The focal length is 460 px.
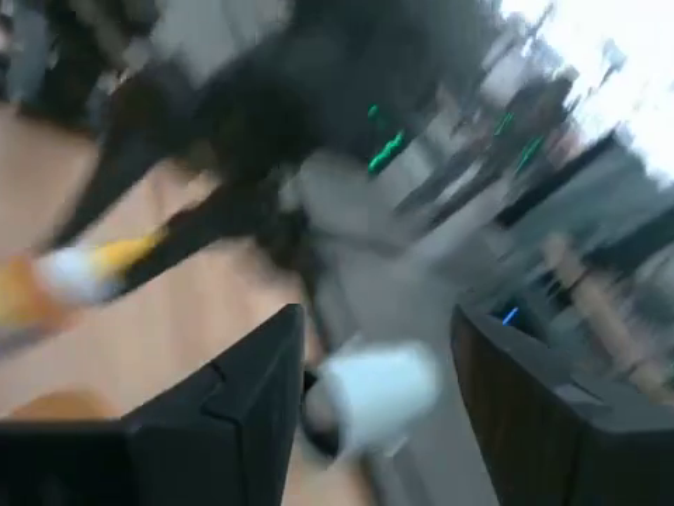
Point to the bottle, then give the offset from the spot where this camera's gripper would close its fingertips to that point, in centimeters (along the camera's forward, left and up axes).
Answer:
[37, 281], offset (6.4, 12.6, 0.7)

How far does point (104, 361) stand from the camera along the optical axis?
0.46m

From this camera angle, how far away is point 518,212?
377.3 cm

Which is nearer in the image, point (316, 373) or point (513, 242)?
point (316, 373)

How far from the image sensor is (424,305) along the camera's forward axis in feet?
10.01

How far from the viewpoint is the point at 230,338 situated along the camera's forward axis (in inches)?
23.31

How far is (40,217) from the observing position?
0.50 metres

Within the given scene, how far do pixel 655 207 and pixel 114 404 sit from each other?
3.86 meters

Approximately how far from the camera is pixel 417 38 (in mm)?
222

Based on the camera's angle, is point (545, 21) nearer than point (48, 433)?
No

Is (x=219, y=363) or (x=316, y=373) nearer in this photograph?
(x=219, y=363)

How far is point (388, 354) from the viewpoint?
1.814 feet

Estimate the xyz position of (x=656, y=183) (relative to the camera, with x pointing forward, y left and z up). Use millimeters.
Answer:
(3305, -2352, 511)

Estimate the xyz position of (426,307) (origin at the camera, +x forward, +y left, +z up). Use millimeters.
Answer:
(3054, -595, -361)

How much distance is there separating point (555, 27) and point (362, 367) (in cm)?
376.5

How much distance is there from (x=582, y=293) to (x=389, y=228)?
5.092 ft

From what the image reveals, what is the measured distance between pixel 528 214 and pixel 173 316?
368.0 cm

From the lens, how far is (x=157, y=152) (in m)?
0.20
